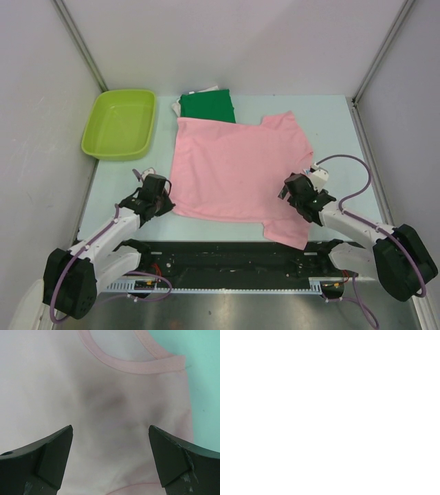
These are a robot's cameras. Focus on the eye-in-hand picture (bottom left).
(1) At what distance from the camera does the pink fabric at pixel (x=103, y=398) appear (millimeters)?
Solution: 164
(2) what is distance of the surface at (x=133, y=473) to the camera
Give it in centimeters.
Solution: 17.0
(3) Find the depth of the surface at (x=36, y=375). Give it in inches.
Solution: 7.0
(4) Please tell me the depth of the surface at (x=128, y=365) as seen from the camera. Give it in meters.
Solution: 0.153
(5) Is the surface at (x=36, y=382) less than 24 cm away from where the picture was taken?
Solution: Yes.
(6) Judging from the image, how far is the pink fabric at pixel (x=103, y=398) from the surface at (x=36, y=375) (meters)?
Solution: 0.098
